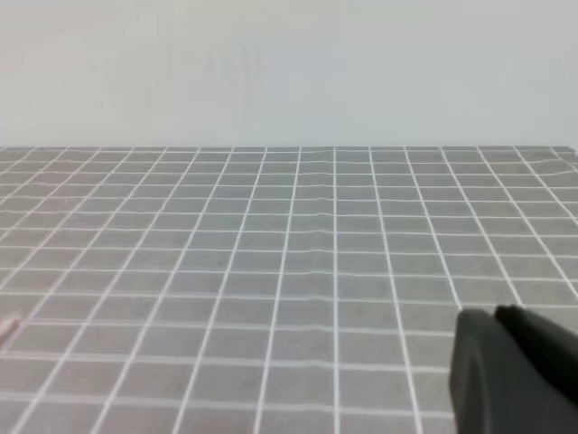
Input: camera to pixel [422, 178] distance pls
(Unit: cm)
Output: 65.1
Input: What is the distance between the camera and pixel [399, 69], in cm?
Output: 68.9
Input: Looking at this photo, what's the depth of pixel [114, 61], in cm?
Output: 71.3
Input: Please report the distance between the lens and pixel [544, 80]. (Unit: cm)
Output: 68.1
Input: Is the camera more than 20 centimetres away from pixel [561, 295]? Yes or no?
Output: yes
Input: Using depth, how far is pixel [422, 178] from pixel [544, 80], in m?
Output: 0.202
